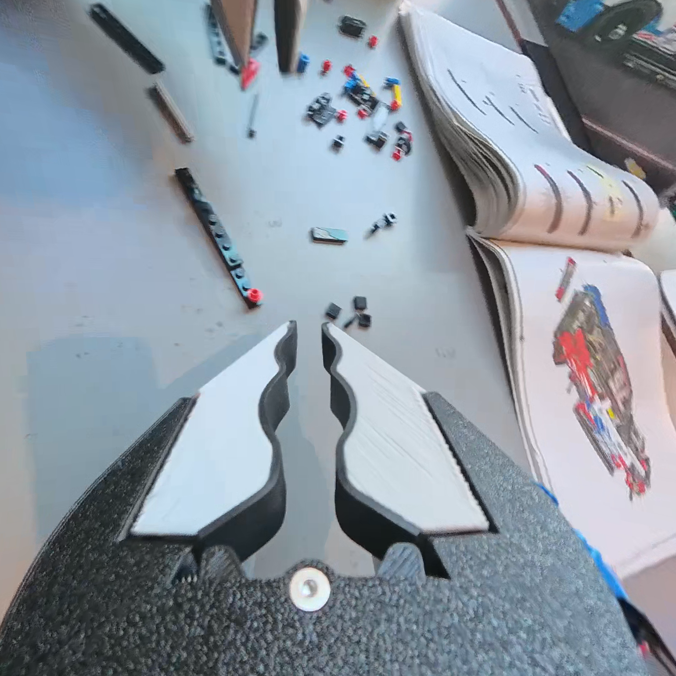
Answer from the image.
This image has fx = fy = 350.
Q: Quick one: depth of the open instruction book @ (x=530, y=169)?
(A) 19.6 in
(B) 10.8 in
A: (B) 10.8 in
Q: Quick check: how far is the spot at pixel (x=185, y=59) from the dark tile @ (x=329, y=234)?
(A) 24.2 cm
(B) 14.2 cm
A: (B) 14.2 cm
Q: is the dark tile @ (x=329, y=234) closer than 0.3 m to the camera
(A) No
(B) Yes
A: (B) Yes
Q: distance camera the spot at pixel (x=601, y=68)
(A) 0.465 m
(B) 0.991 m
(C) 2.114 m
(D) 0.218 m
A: (A) 0.465 m
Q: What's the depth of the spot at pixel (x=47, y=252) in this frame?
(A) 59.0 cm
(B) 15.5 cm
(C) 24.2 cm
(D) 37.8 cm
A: (B) 15.5 cm
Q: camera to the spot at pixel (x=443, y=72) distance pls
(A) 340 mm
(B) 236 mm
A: (A) 340 mm
